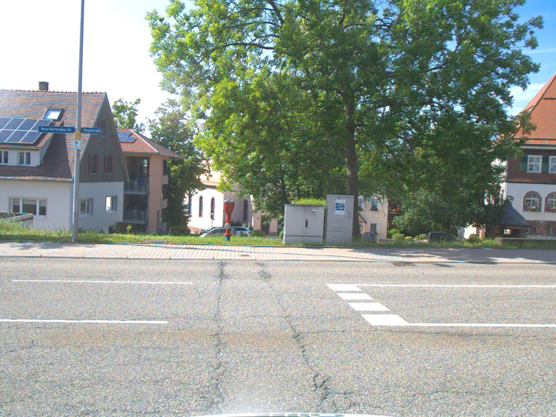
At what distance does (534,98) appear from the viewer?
6451 centimetres

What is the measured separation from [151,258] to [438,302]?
709cm

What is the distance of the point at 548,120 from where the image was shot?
59.2 m

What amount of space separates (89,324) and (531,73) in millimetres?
17484

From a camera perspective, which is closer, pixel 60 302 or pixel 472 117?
pixel 60 302

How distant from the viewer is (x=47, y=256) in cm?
1303

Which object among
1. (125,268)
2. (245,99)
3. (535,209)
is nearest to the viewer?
(125,268)

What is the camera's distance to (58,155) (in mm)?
39007

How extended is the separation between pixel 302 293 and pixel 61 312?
3684 mm

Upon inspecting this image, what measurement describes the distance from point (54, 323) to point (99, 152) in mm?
38080

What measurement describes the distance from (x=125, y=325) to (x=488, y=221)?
47.1m

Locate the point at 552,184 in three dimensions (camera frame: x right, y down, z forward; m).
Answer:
(27.96, -2.33, 57.53)

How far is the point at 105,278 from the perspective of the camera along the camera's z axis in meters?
10.2

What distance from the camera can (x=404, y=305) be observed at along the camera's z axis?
27.1 feet

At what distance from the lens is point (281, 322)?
7.05 metres

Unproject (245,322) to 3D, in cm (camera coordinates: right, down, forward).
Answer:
(-40, 136, 704)

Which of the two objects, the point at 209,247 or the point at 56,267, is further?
the point at 209,247

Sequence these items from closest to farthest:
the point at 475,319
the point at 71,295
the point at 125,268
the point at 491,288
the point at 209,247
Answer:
1. the point at 475,319
2. the point at 71,295
3. the point at 491,288
4. the point at 125,268
5. the point at 209,247

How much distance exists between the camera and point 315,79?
53.9 ft

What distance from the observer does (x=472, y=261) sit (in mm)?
13936

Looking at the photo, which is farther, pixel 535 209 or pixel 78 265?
pixel 535 209

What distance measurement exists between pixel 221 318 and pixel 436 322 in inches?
107

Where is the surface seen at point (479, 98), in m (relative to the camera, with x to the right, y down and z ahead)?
(5.69, -2.97, 15.90)
